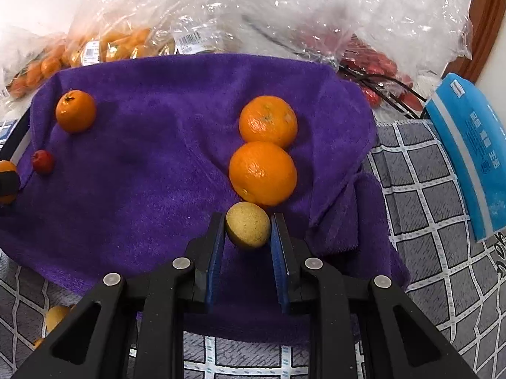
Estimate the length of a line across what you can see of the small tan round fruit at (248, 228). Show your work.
Physical size ≈ 2.3 cm
Endpoints: (248, 202), (248, 249)
Size in the image = 249 - 202 = 47 px
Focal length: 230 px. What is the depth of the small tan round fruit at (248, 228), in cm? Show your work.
Distance = focal length * physical size / size in the image = 230 * 2.3 / 47 = 11.3 cm
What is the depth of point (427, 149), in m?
0.165
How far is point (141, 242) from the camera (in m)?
0.127
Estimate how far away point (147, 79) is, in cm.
20.3
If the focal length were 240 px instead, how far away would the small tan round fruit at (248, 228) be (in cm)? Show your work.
Distance = focal length * physical size / size in the image = 240 * 2.3 / 47 = 11.7 cm
